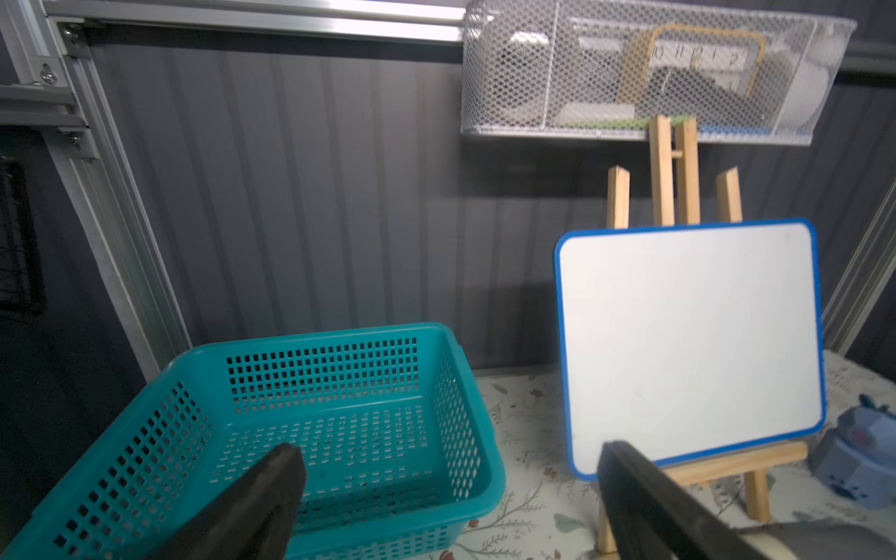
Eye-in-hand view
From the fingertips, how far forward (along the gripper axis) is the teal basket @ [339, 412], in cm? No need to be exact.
26cm along the approach axis.
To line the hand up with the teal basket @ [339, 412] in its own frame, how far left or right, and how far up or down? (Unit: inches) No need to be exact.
Move the gripper 6in left and 11in down.
